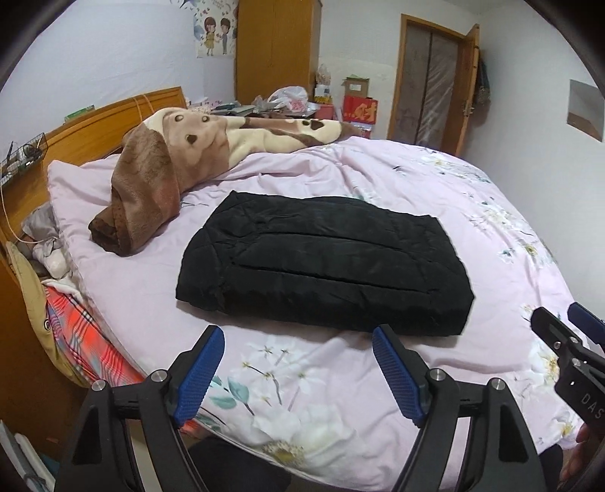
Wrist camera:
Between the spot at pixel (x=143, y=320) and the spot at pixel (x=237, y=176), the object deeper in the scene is the spot at pixel (x=237, y=176).
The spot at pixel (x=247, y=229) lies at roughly 390mm from the camera.
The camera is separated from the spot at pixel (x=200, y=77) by 1632mm.
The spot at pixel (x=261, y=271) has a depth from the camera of 334mm.
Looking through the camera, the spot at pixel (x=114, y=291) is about 370mm away.
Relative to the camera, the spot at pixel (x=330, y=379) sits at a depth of 291mm.
